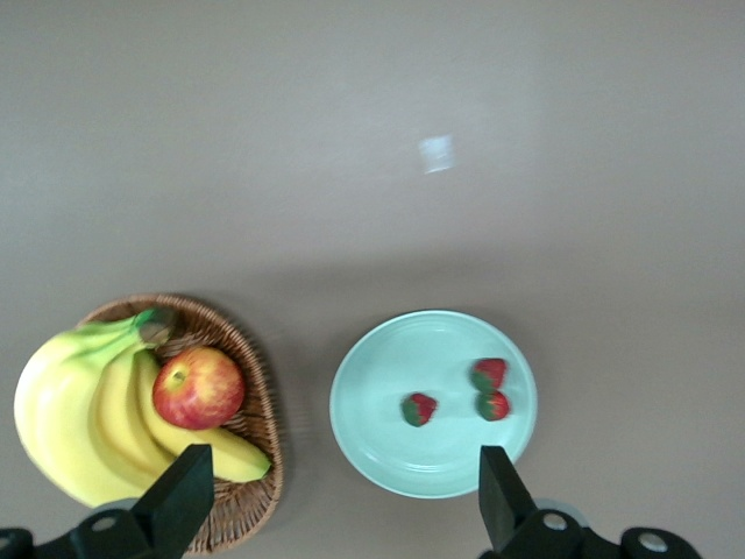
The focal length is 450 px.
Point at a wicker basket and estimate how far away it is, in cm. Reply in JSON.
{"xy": [245, 507], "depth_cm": 47.2}
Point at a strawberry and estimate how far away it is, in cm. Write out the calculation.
Pixel: (417, 407)
Opposite edges: (403, 402), (431, 416)
Apparent span = √((431 - 403)² + (416 - 402)²) = 31 px
True span ≈ 3.1 cm
Distance = focal length · true span / apparent span = 450 · 3.1 / 31 = 45.0 cm
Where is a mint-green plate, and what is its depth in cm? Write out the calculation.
Pixel: (425, 352)
Opposite edges: (350, 461), (514, 344)
Apparent span = √((514 - 350)² + (461 - 344)²) = 201 px
True span ≈ 19.9 cm
Distance = focal length · true span / apparent span = 450 · 19.9 / 201 = 44.6 cm
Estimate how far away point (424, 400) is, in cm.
44.1
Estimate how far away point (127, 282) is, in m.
0.45
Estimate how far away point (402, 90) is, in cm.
40.1
